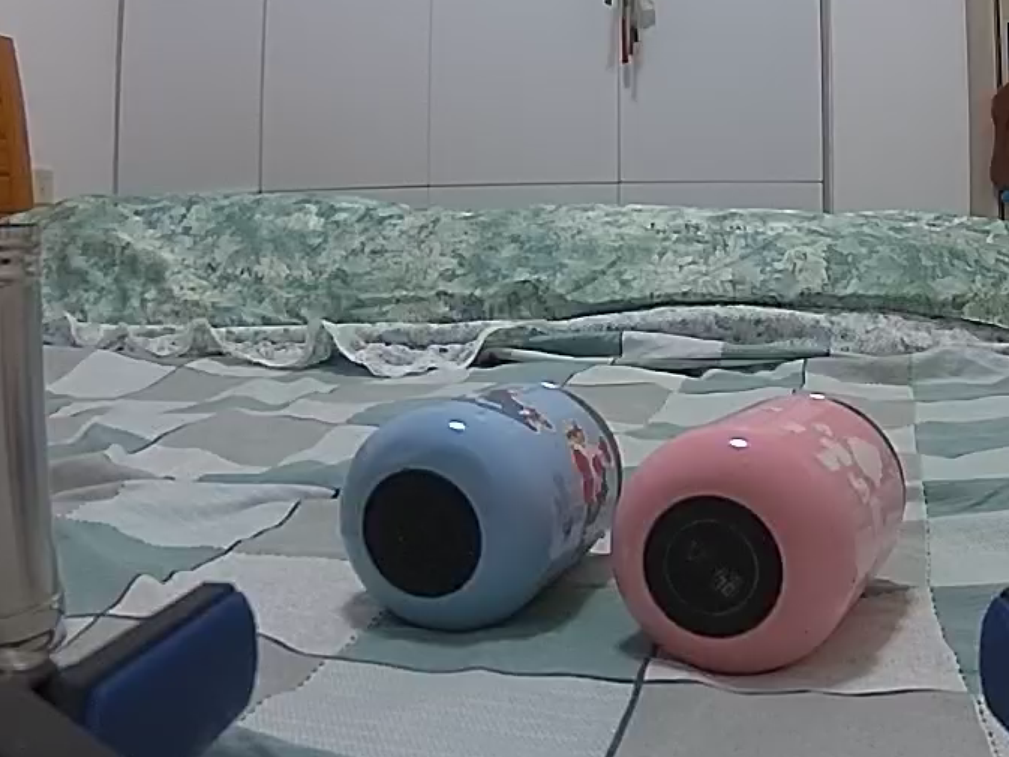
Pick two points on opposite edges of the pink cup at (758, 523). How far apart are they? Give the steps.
Actual size ≈ 7.8 cm
Opposite edges: (717, 422), (810, 652)
Apparent size = √((810 - 717)² + (652 - 422)²) = 248 px
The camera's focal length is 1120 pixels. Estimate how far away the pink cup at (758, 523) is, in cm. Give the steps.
Distance = focal length · actual size / apparent size = 1120 · 7.8 / 248 = 35.2 cm
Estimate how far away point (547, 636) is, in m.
0.366
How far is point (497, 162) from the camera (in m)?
2.380
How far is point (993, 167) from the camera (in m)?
2.168
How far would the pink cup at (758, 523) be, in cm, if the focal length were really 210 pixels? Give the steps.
Distance = focal length · actual size / apparent size = 210 · 7.8 / 248 = 6.6 cm
